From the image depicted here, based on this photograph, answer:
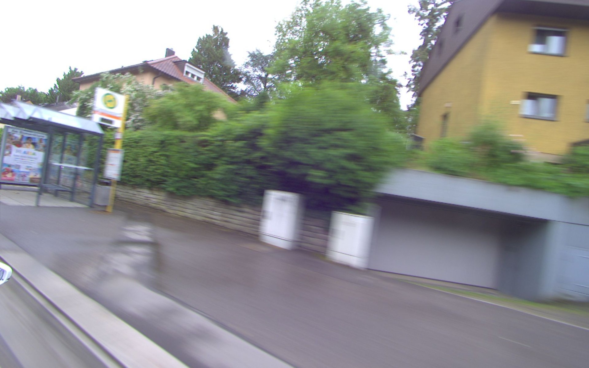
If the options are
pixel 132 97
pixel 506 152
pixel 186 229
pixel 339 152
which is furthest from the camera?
pixel 132 97

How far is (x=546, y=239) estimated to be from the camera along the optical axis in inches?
325

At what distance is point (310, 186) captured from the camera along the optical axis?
7.35m

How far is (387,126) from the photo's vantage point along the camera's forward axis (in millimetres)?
6169

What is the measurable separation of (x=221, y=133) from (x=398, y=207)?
5.88 meters

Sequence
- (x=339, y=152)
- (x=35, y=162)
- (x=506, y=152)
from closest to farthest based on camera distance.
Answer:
(x=339, y=152) → (x=506, y=152) → (x=35, y=162)

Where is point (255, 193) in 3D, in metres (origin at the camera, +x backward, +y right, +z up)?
(-8.35, -1.12, -0.03)

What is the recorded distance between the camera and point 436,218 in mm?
9543

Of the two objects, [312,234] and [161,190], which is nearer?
[312,234]

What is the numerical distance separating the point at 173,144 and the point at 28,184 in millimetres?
5922

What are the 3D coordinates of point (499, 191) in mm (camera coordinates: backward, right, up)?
(-8071, 5431, 26)

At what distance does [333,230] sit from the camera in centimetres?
697

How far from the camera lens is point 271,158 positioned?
8.04 metres

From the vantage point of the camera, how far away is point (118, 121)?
29.3ft

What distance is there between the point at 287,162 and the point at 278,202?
999 mm

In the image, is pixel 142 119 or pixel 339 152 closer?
pixel 339 152

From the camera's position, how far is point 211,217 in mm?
9348

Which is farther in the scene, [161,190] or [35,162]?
[35,162]

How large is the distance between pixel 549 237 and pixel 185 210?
10.7 m

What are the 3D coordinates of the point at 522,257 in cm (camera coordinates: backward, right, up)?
(-892, 668, -186)

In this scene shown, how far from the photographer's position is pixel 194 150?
31.7ft

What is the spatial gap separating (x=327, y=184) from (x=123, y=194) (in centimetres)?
990

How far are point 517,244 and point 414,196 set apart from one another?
398cm
